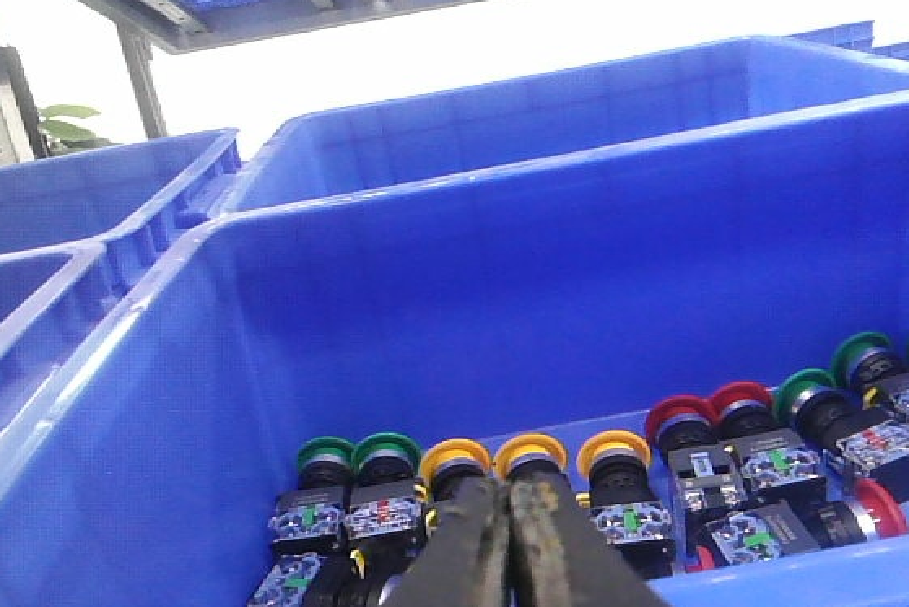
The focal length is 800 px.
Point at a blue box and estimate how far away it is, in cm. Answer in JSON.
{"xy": [369, 147], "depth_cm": 71.8}
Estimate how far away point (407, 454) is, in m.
0.43
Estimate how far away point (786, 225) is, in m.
0.43
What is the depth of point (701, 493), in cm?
36.2
